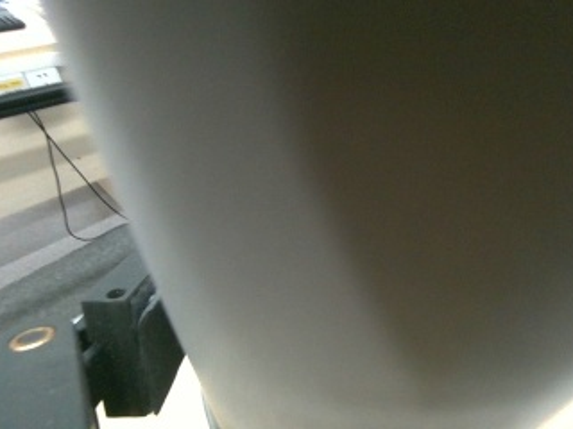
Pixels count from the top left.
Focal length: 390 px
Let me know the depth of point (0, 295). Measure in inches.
roughly 55 in
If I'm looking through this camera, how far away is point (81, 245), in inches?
roughly 63 in
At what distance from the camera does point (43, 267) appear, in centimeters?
roughly 151 cm
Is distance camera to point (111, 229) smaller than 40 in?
no
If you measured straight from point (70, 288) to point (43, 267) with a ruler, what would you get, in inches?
roughly 7 in
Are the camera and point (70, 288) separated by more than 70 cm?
yes
